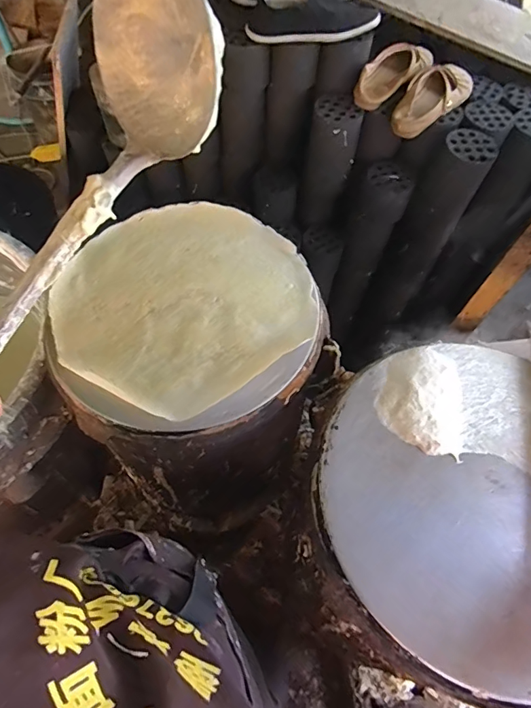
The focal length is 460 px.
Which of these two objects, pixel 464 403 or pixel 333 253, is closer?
pixel 464 403

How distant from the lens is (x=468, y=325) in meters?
1.288

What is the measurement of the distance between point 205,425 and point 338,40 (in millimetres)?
782

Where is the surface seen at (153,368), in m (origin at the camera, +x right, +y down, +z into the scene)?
(-0.143, 0.019, 0.582)

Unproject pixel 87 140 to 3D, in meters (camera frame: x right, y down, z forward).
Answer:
(-0.465, -0.555, 1.179)

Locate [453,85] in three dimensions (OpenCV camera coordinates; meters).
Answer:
(0.362, -0.517, 0.886)

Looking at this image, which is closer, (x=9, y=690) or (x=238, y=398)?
(x=9, y=690)

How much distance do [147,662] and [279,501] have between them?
81.6 centimetres

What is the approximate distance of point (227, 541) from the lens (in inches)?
46.90

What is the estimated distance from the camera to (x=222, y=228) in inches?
28.24

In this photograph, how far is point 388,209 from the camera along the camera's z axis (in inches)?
39.04

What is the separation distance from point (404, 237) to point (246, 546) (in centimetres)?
83.2

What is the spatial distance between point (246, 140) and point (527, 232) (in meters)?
0.651

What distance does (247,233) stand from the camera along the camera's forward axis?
2.333ft

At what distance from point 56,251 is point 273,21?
2.780ft

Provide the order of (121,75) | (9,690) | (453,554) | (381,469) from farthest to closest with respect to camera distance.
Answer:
(381,469) > (453,554) > (121,75) > (9,690)

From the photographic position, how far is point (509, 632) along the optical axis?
1.457 ft

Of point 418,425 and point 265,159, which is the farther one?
point 265,159

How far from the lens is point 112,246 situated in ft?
2.268

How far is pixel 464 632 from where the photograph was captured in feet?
1.450

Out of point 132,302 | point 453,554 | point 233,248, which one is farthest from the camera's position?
point 233,248

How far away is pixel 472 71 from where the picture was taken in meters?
1.000

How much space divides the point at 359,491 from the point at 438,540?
3.65 inches
